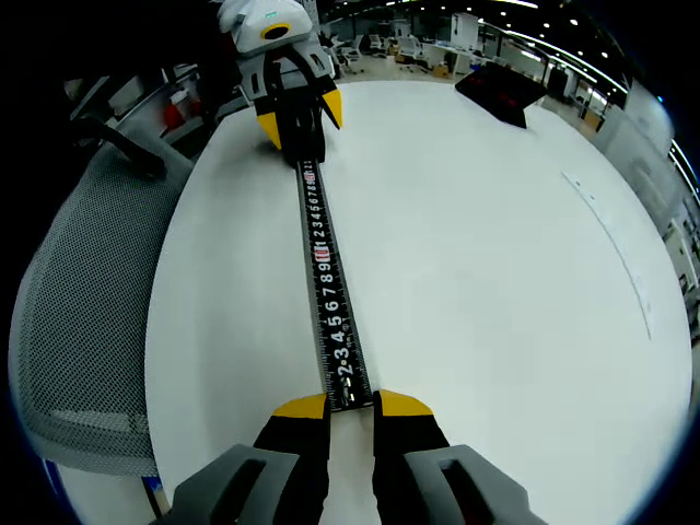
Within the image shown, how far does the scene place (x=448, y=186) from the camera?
20.6 cm

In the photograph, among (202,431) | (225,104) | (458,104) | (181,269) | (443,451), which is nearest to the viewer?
(443,451)

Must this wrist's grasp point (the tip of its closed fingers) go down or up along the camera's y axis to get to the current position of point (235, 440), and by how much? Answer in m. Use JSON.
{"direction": "down", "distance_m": 0.046}

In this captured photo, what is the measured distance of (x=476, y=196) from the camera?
0.655 ft

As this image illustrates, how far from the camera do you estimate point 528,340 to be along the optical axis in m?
0.132

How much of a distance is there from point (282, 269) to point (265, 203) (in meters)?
0.083

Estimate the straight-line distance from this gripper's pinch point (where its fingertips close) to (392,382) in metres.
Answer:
0.020

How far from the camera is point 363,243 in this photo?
17.7cm

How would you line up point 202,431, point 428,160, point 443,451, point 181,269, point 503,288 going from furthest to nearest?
point 428,160
point 181,269
point 503,288
point 202,431
point 443,451

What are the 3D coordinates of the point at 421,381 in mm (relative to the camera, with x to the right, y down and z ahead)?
(42, 63, 128)

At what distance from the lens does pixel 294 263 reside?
0.565 feet

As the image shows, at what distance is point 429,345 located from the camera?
13.8 cm

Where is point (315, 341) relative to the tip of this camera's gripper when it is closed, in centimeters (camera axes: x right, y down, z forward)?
(-2.9, -2.1, 1.8)

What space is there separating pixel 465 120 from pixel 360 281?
35.1 centimetres

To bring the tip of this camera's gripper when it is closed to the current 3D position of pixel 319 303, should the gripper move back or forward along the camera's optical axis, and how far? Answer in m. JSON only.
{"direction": "forward", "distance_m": 0.022}

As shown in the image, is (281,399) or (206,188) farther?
(206,188)

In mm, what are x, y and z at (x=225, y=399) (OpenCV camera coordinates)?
(-88, 83, 125)

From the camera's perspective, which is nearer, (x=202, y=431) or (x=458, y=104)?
(x=202, y=431)

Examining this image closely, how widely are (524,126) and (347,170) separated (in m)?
0.419

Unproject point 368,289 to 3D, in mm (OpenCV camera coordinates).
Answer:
(10, 8, 159)

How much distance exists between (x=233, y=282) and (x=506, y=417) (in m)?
0.226

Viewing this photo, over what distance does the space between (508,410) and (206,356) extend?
0.217 metres

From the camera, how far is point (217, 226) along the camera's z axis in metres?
0.199

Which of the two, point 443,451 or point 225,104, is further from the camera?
point 225,104

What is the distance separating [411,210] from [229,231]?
170mm

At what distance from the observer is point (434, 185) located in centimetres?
20.7

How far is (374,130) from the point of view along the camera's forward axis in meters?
0.266
